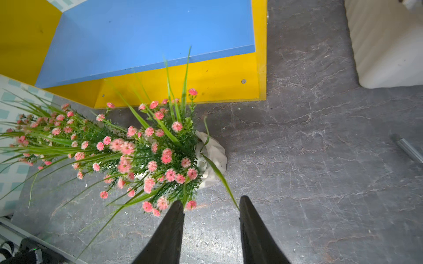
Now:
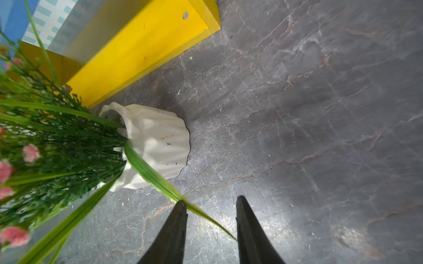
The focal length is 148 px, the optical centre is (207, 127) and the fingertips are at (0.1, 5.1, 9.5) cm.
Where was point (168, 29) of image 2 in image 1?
[228, 83]
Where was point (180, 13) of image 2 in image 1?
[240, 78]
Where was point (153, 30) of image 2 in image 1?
[214, 77]
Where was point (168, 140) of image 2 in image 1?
[222, 163]
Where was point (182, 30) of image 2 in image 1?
[239, 89]
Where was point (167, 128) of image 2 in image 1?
[221, 154]
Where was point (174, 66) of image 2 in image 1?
[224, 108]
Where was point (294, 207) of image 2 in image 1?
[291, 225]
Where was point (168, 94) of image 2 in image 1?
[215, 126]
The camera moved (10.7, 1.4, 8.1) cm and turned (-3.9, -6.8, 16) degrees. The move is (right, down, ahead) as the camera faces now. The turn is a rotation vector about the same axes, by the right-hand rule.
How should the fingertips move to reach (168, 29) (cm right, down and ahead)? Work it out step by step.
Same point in image 1: (228, 83)
Lens distortion: small
With the camera's turn undone = (228, 83) rotated by (3.9, 6.8, -16) degrees = (232, 64)
Parallax in x = 232 − 168 = 64 px
Pixels from centre = 232 − 207 = 25 px
Depth = (focal length × move right − pixels from centre × move ahead) ÷ parallax = (148 × 10.7 − 25 × 8.1) ÷ 64 = (1583.6 − 202.5) ÷ 64 = 1381.1 ÷ 64 = 21.6 cm
Right of the camera ≈ -5.7 cm
Down from the camera ≈ -13.4 cm
Offset = (right, down, depth) − fingertips = (-5.7, -13.4, 21.6) − (0.1, 5.1, 9.5) = (-5.8, -18.5, 12.1) cm
Between the fingers? no
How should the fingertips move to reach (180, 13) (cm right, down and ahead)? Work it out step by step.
Same point in image 1: (240, 78)
Lens distortion: small
With the camera's turn undone = (240, 78) rotated by (3.9, 6.8, -16) degrees = (243, 55)
Parallax in x = 243 − 180 = 63 px
Pixels from centre = 243 − 207 = 36 px
Depth = (focal length × move right − pixels from centre × move ahead) ÷ parallax = (148 × 10.7 − 36 × 8.1) ÷ 63 = (1583.6 − 291.6) ÷ 63 = 1292 ÷ 63 = 20.5 cm
Right of the camera ≈ -3.7 cm
Down from the camera ≈ -14.7 cm
Offset = (right, down, depth) − fingertips = (-3.7, -14.7, 20.5) − (0.1, 5.1, 9.5) = (-3.8, -19.8, 11.0) cm
Between the fingers? no
